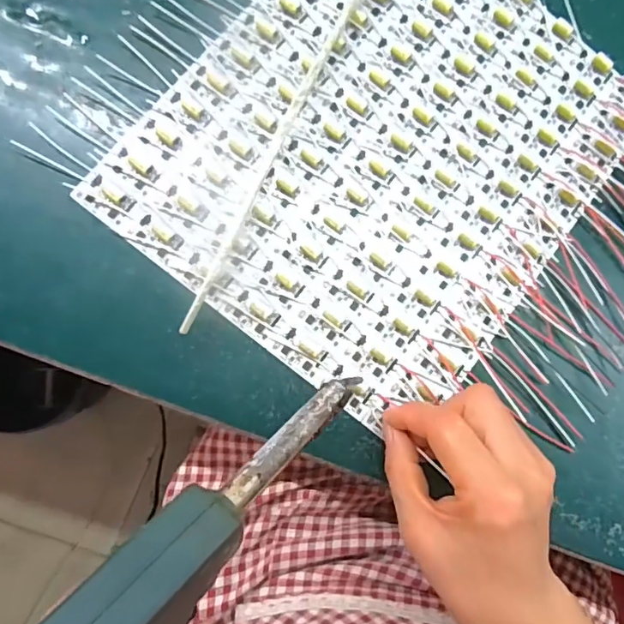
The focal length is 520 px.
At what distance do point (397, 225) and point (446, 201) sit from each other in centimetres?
3.7

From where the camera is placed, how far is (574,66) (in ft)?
1.099

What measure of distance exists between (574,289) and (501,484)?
157 mm

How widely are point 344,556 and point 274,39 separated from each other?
33.1 centimetres

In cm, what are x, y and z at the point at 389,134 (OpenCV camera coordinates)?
(4.9, -11.0, 32.2)

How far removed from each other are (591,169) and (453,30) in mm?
126

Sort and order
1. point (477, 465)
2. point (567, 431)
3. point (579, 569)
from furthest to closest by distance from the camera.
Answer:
point (579, 569), point (567, 431), point (477, 465)

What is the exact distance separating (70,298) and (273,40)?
193 mm

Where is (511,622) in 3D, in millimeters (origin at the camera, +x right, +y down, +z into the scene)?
(94, 146, 232)

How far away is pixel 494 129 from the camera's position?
0.325 metres

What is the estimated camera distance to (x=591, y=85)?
0.335 meters

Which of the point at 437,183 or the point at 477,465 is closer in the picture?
the point at 477,465

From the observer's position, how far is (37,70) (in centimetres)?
31.6

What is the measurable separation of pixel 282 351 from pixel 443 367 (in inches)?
3.78

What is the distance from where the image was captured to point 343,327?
306 mm

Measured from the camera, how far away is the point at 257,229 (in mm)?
310

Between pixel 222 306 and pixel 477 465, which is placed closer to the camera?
pixel 477 465

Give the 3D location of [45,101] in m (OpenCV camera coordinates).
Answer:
(-0.148, -0.118, 0.313)

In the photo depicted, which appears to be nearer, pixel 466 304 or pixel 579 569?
pixel 466 304

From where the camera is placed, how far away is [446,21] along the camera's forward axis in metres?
0.332

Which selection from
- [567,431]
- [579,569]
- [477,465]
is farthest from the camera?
[579,569]

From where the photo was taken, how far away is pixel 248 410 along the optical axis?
305mm

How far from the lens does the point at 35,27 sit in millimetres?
320
